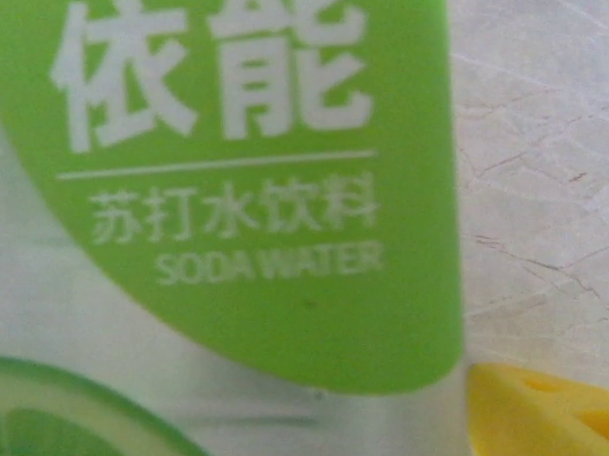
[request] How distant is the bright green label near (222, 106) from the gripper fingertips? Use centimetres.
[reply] 6.2 cm
